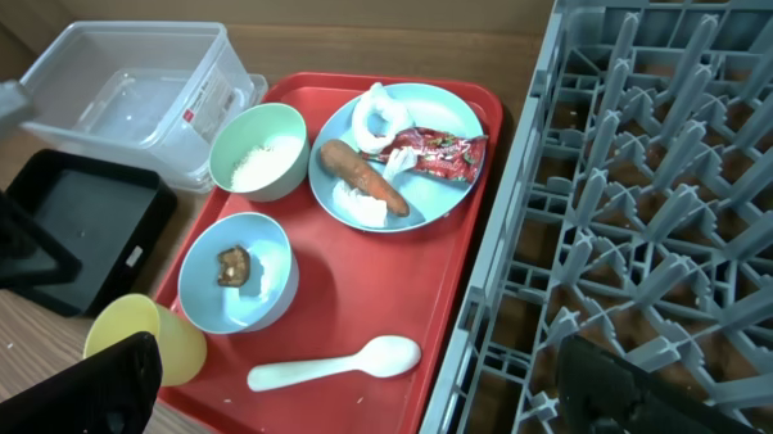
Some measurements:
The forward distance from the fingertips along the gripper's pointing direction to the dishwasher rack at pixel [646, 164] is 27.5 centimeters.
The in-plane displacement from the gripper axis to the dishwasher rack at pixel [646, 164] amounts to 25.2 centimeters right and 5.0 centimeters down.
